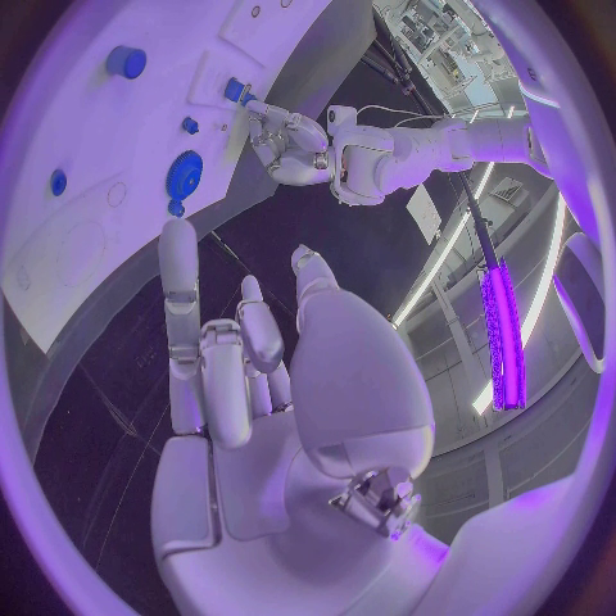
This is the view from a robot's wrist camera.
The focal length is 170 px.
Looking at this photo, what's the depth of pixel column 221, row 150? Roughly is fine. Don't use digits.
Two hundred twenty-six millimetres
Compare the depth of pixel column 218, row 198 and pixel column 239, row 191. Which is farther?
Pixel column 239, row 191
Along the viewing direction, how far away is pixel column 413, row 326? Roughly is fine. Don't use digits.
Two thousand eight hundred fifty-six millimetres
What is the distance between the camera and pixel column 438, row 309? Roughly is fine. Don't use digits.
Two thousand five hundred sixty millimetres
camera to pixel column 330, row 244 longer than camera to pixel column 150, row 304?
Yes
